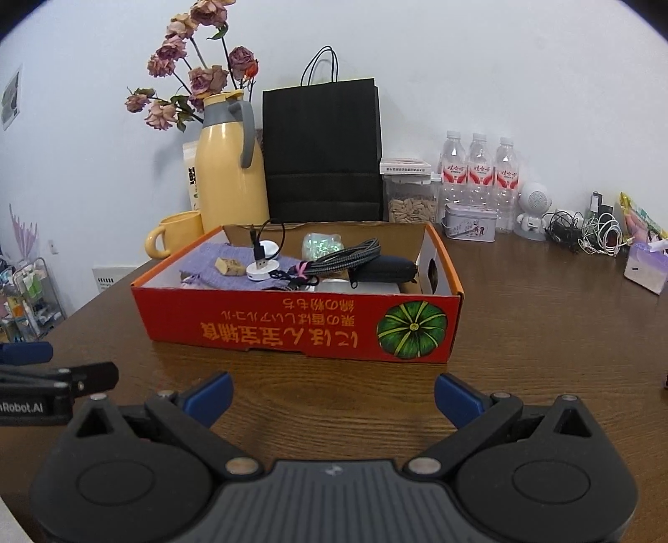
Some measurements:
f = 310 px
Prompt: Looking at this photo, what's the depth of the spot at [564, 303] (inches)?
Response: 13.8

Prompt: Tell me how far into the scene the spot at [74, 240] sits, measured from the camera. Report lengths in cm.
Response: 103.5

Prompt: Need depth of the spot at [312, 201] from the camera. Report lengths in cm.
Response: 64.7

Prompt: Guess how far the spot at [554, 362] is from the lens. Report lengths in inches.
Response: 9.9

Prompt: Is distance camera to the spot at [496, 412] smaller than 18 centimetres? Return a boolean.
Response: true

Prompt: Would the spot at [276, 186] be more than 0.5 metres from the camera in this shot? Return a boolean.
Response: true

